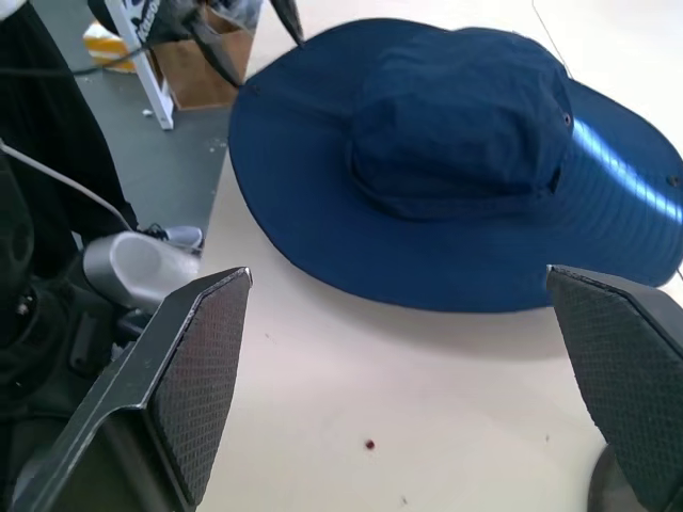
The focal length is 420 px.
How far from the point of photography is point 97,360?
355mm

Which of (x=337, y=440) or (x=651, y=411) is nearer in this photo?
(x=651, y=411)

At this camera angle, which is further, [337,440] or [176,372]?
[337,440]

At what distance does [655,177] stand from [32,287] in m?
0.445

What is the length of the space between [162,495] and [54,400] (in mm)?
328

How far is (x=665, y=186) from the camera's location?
26.5 cm

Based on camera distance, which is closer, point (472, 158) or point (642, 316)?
point (642, 316)

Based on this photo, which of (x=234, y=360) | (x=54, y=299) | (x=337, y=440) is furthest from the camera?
(x=54, y=299)

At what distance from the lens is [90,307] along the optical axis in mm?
369

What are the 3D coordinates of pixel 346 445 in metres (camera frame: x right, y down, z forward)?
(0.005, 0.097, 0.215)

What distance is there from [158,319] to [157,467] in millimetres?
23

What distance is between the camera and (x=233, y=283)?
8.8 cm

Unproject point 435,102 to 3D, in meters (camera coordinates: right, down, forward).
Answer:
(0.054, -0.083, 0.227)

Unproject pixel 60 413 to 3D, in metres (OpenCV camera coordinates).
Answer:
(-0.213, 0.122, 0.322)

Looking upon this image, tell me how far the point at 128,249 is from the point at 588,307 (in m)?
0.418

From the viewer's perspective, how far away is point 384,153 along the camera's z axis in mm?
237

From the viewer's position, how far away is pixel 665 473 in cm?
6.4

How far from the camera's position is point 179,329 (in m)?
0.068

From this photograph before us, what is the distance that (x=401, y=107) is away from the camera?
22.9 centimetres

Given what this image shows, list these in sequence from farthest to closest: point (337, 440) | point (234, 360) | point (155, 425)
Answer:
point (337, 440), point (234, 360), point (155, 425)

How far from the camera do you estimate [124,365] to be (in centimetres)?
6.2

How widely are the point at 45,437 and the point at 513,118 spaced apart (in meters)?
0.394
